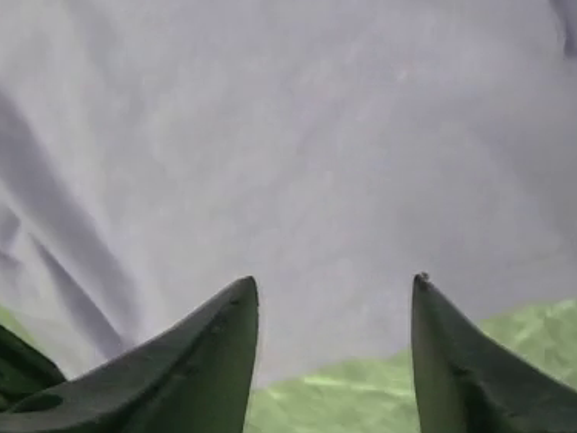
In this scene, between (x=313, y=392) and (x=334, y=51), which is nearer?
(x=334, y=51)

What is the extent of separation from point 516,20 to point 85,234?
0.23 m

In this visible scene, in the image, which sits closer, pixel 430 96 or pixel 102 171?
pixel 430 96

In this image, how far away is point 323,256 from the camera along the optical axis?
288 mm

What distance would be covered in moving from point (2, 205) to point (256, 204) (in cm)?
13.9

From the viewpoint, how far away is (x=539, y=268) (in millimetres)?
258

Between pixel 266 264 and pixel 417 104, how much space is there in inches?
4.55

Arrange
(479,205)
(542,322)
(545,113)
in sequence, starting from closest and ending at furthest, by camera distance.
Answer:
(545,113), (479,205), (542,322)

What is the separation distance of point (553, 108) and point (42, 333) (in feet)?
1.06

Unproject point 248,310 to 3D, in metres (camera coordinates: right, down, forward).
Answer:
(-0.009, 0.021, 0.135)

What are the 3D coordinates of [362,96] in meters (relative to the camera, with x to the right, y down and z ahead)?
(0.029, -0.046, 0.231)

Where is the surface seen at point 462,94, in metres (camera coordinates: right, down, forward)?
(0.065, -0.045, 0.219)

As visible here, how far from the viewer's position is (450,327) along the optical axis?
0.350 ft

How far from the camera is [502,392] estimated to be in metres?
0.08

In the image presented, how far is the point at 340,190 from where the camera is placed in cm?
26.1

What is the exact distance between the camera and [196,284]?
0.32 m

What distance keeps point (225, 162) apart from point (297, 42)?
6.7 centimetres

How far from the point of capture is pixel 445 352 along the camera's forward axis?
95 millimetres

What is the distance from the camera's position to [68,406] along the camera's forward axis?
0.250ft

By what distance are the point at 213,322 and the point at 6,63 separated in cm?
20.4

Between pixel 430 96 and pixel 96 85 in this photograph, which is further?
pixel 96 85

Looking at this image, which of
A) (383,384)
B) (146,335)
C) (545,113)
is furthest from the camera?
(146,335)

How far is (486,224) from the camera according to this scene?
25.1 cm
